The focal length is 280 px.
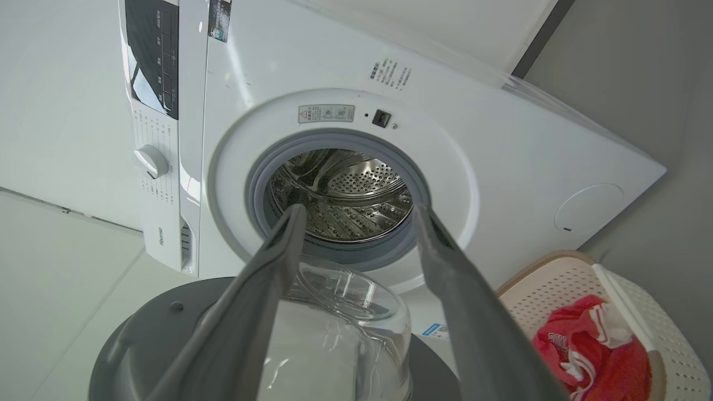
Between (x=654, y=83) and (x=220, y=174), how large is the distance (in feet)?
2.703

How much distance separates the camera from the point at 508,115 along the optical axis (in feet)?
1.198

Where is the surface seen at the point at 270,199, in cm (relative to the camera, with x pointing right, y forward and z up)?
(-16.4, 54.2, 0.0)

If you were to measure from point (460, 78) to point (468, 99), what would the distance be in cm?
3.1

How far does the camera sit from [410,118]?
0.395m

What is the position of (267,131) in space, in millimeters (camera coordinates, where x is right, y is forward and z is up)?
(-132, 419, 103)

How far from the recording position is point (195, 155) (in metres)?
0.439

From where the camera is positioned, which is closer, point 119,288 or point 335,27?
point 335,27

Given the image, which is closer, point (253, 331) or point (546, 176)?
point (253, 331)

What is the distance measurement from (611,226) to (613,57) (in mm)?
396

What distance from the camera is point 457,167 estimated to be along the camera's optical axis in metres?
0.440

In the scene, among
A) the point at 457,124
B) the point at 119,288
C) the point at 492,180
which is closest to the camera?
the point at 457,124

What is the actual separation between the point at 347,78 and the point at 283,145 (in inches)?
5.94

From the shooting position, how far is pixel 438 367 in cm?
43.0

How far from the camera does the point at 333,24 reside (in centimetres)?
31.3

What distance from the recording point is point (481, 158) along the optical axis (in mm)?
407

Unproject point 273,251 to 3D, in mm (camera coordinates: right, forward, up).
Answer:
(-26, 87, -17)

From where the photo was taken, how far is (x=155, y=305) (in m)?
0.355

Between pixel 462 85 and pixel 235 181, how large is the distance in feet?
1.274

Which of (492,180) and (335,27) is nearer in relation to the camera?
(335,27)

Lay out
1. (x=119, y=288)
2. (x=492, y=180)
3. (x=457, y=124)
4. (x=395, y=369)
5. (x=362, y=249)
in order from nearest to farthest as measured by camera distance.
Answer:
(x=395, y=369), (x=457, y=124), (x=492, y=180), (x=362, y=249), (x=119, y=288)

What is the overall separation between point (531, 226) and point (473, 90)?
287mm

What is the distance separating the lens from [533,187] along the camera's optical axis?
17.15 inches
